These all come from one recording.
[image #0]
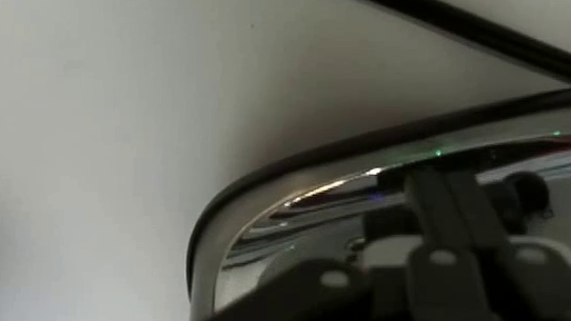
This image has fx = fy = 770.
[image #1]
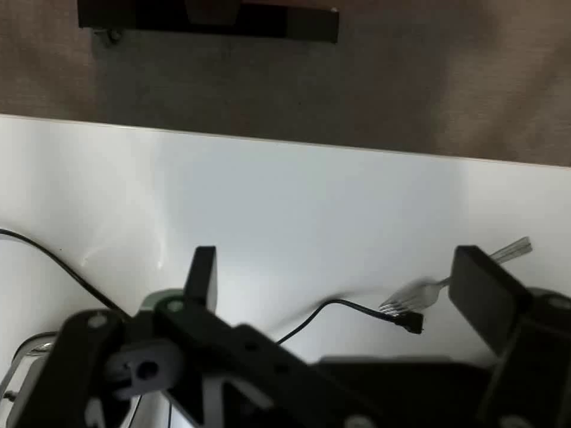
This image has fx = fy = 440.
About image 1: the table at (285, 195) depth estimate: 500 millimetres.
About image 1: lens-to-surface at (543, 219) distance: 565 millimetres.
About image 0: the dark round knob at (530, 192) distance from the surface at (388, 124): 63 millimetres.
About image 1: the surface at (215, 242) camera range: 499 millimetres.
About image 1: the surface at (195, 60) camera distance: 1193 millimetres.
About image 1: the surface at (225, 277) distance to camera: 511 millimetres.
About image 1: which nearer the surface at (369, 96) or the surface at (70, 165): The surface at (70, 165).
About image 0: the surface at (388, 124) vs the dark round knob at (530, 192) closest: The dark round knob at (530, 192).
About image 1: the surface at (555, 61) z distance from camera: 1373 millimetres.
